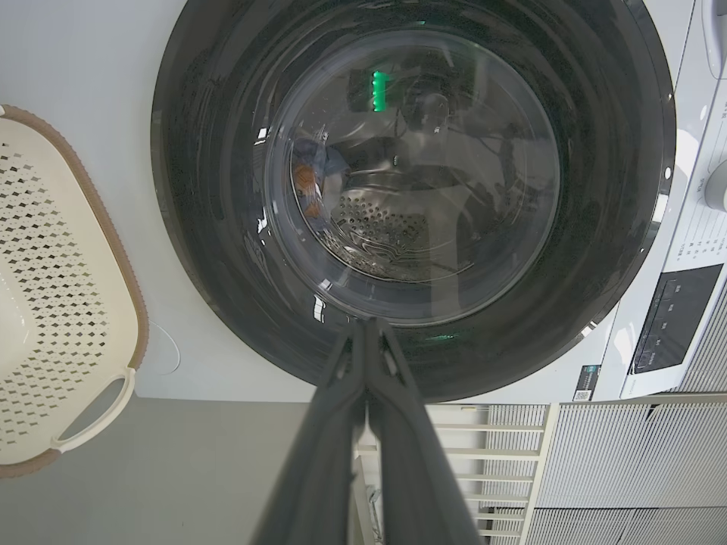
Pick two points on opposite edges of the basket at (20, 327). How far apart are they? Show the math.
Physical span ≈ 30.5 cm
Endpoints: (20, 110), (20, 474)
Span in pixels = 474 − 110 = 364 px
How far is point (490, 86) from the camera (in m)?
0.325
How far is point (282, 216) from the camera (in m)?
0.401
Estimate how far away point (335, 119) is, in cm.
35.9
